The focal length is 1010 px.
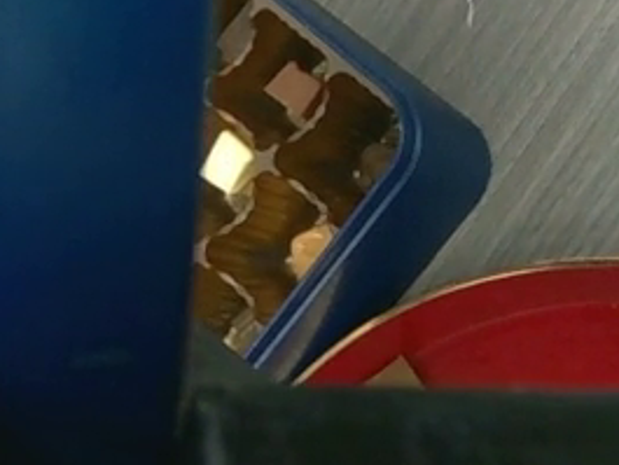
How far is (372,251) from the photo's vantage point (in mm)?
338

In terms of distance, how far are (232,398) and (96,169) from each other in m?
0.020

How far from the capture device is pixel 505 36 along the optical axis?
372 millimetres

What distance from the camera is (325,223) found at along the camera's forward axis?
373 millimetres

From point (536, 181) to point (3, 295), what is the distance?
320 millimetres

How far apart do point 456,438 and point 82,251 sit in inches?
0.99

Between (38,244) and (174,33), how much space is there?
0.54 inches

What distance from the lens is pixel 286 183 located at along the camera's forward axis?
36.8 centimetres

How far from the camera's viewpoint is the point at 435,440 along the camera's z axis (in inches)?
1.42

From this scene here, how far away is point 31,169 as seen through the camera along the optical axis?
0.169 feet

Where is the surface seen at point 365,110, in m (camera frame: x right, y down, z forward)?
(0.018, -0.042, 0.359)

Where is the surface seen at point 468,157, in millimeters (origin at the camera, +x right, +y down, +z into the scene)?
(51, -26, 355)

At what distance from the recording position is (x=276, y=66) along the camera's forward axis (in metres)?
0.377

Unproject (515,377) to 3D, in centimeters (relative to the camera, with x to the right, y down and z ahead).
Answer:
(6.3, 4.5, 35.1)

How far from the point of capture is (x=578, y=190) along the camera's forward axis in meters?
0.354

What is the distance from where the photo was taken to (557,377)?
0.344m
